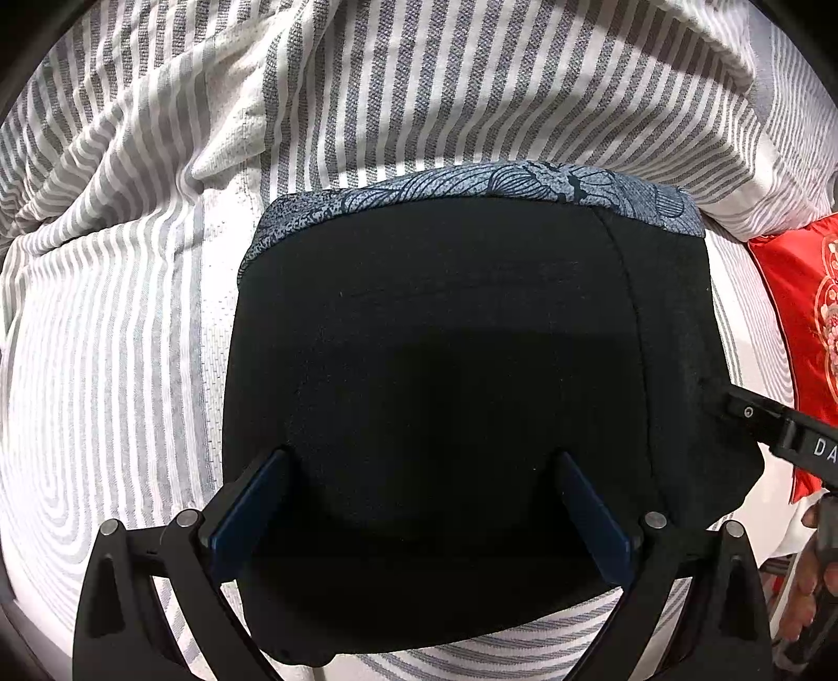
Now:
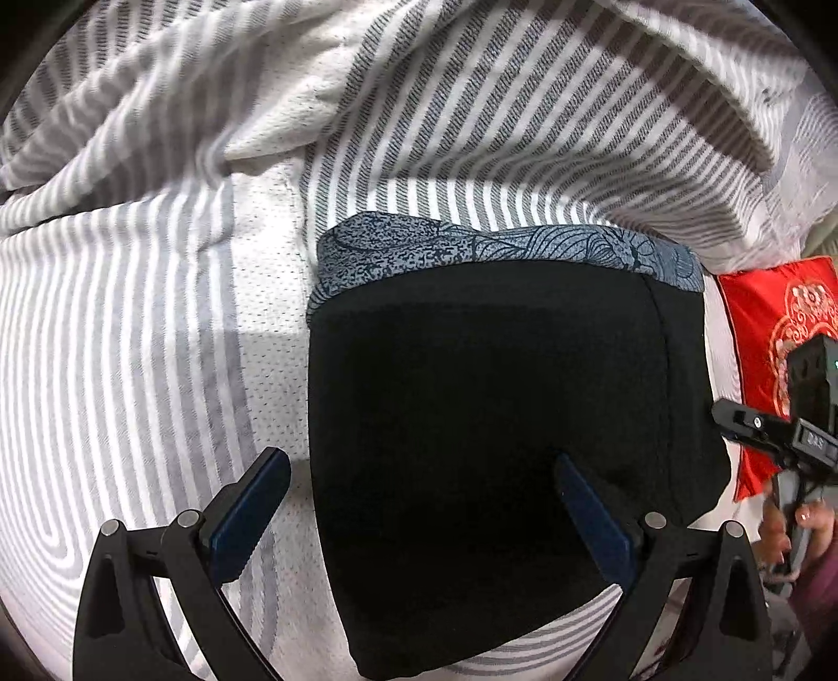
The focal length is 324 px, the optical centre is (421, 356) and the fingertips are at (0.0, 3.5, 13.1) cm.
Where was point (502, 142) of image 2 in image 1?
[424, 111]
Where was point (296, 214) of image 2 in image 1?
[255, 215]
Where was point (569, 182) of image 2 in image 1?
[527, 143]
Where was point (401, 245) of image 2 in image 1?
[293, 215]
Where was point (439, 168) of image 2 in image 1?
[383, 154]
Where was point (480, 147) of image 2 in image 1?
[406, 122]
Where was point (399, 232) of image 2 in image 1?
[298, 205]
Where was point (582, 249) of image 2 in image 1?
[482, 180]
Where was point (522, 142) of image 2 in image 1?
[445, 106]
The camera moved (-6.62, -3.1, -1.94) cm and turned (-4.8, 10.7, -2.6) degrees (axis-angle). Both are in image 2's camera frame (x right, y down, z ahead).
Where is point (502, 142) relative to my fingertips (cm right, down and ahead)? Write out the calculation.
Match in image 1: (424, 111)
Lens distortion: too large to triangulate
Estimated depth ≈ 16.0 cm
Right of the camera ≈ 4.9 cm
Down from the camera ≈ -12.9 cm
Offset = (right, down, depth) - fingertips = (4.9, -12.9, 16.0) - (0.0, 3.5, 13.1) = (4.9, -16.4, 2.9) cm
Would closing now pinch that exact spot? no
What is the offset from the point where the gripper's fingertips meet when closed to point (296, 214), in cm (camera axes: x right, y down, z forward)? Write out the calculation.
Match in image 1: (255, 215)
Lens distortion: too large to triangulate
Estimated depth ≈ 18.1 cm
Right of the camera ≈ -8.0 cm
Down from the camera ≈ -9.0 cm
Offset = (right, down, depth) - fingertips = (-8.0, -9.0, 18.1) - (0.0, 3.5, 13.1) = (-8.0, -12.5, 5.0) cm
Would closing now pinch that exact spot? no
